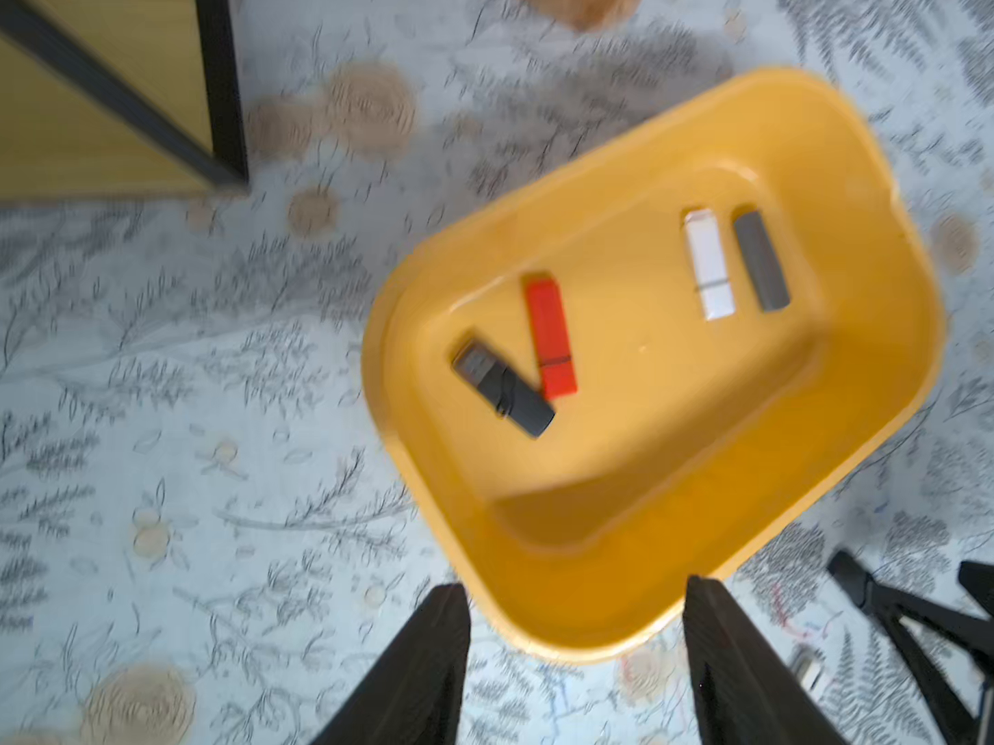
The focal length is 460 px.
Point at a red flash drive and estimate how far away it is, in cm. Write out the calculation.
Pixel: (541, 292)
Opposite edges: (539, 279), (561, 395)
Apparent span = sqrt((561 - 539)^2 + (395 - 279)^2) = 118 px
Physical span ≈ 5.5 cm
Depth = focal length * physical span / apparent span = 460 * 5.5 / 118 = 21.4 cm
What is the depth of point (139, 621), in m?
0.19
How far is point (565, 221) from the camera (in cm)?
22.6
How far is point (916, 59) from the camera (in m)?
0.30
